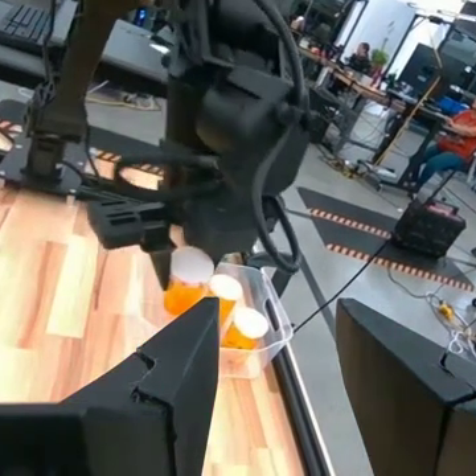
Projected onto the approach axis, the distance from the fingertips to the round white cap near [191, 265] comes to 0.28 meters.
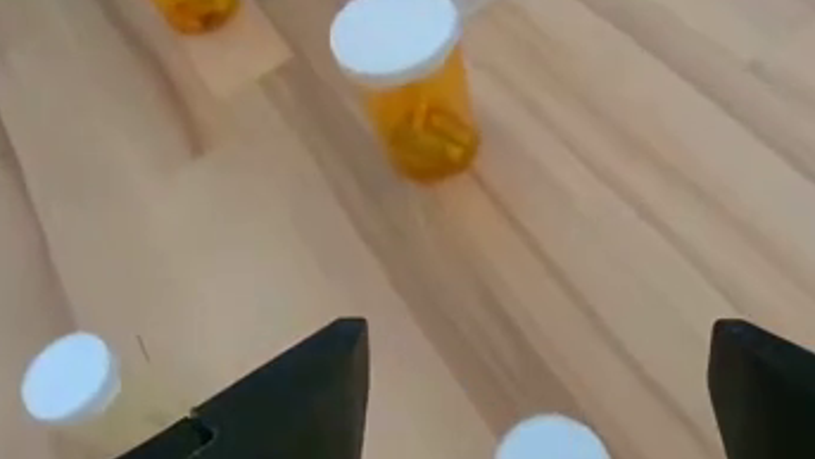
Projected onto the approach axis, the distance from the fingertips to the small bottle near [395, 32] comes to 0.18 meters.
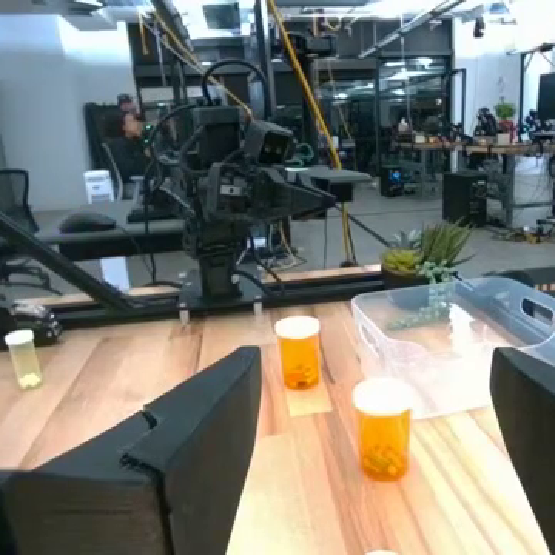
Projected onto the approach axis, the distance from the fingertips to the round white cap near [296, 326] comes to 0.37 meters.
